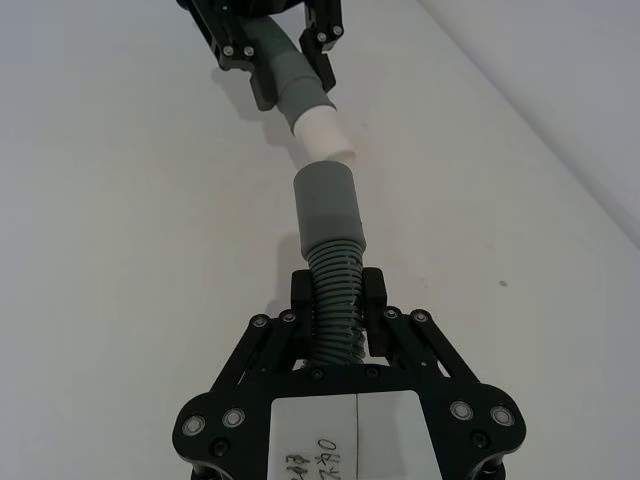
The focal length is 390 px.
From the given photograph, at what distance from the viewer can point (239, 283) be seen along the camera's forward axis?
24.1 centimetres

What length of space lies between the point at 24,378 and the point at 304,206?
16.6 centimetres

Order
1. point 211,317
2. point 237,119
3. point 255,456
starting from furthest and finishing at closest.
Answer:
1. point 237,119
2. point 211,317
3. point 255,456

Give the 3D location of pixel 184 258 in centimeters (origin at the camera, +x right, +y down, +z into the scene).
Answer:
(-8.5, 1.2, 24.2)

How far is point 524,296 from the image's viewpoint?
0.274m

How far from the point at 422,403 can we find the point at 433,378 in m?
0.011

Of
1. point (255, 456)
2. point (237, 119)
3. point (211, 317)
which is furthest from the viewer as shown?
point (237, 119)

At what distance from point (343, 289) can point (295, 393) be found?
2.34 inches

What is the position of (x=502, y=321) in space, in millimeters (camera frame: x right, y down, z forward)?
(121, 55, 261)

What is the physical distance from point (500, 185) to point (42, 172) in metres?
0.343

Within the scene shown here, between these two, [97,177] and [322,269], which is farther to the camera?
[97,177]

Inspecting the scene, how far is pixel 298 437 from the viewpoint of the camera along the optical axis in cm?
9.7

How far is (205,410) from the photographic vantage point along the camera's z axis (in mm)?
106

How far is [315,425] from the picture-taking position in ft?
0.330

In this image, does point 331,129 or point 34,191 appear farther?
point 34,191

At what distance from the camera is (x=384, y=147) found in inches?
12.79

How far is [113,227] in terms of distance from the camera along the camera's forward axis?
24.5 cm

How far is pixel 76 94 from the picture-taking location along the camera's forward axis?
29.4cm

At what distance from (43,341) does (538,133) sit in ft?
1.526

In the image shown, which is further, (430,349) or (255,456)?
(430,349)

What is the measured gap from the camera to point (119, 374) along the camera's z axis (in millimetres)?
204

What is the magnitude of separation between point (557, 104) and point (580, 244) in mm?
185

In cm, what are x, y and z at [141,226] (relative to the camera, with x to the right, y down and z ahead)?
(-11.5, -0.8, 24.9)
